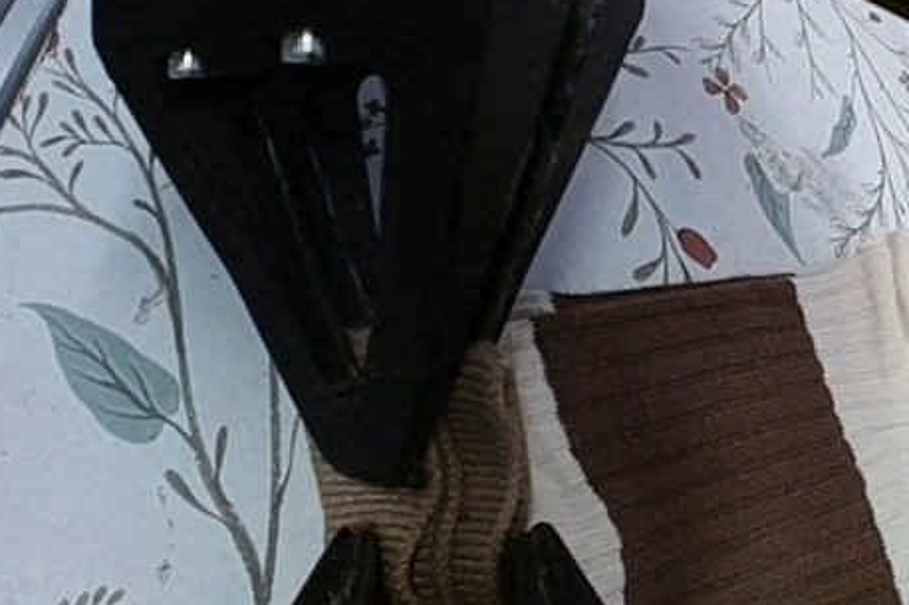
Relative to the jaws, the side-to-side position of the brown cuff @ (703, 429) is 0.050 m to the right.
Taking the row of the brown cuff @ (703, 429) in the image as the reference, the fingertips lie below it.
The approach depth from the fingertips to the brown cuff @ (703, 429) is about 0.027 m.
